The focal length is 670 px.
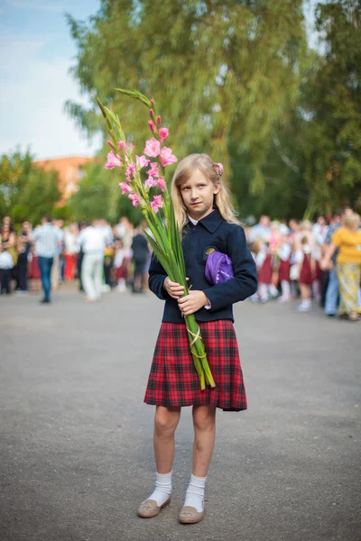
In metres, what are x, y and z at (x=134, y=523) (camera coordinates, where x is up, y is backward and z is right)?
(-1.21, -3.21, -0.22)

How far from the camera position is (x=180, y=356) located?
3.42 meters

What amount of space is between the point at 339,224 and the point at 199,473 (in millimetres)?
10624

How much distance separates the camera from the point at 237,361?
343 centimetres

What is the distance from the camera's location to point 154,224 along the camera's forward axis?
3.40 meters

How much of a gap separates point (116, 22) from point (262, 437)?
19970 mm

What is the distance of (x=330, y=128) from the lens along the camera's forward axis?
2580 cm

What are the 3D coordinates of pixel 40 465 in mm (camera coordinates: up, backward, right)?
(-1170, -4039, -840)

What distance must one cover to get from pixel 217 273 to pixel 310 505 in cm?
128

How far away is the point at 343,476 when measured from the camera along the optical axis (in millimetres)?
3846

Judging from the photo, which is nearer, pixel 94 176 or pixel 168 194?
pixel 168 194

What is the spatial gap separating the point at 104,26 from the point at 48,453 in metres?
20.3

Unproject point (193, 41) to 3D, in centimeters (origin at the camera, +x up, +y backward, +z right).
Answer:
(746, -2191, 42)

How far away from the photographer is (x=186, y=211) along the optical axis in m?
3.61

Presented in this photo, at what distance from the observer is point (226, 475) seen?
3.92 metres

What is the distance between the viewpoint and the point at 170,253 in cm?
330

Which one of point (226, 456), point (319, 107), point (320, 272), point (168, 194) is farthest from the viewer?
point (319, 107)

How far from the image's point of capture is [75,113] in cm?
2531

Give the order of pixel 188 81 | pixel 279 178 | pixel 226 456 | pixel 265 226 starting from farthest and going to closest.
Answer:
pixel 279 178
pixel 188 81
pixel 265 226
pixel 226 456

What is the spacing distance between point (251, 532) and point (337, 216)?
11477 millimetres

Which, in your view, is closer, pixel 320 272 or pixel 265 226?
pixel 320 272

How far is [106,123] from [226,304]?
3.45 ft

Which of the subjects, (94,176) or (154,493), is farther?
(94,176)
